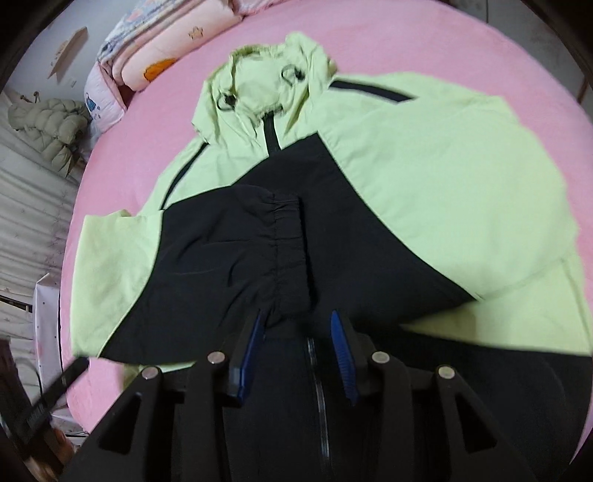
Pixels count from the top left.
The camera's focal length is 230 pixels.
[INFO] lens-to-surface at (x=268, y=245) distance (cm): 19.8
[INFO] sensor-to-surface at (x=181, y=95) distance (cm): 44.1
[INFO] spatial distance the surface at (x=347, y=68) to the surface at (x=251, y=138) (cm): 18.7
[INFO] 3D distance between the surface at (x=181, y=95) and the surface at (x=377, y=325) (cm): 67.5
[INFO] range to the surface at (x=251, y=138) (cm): 26.3
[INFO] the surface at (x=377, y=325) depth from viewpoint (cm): 15.0
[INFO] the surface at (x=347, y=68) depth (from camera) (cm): 24.9
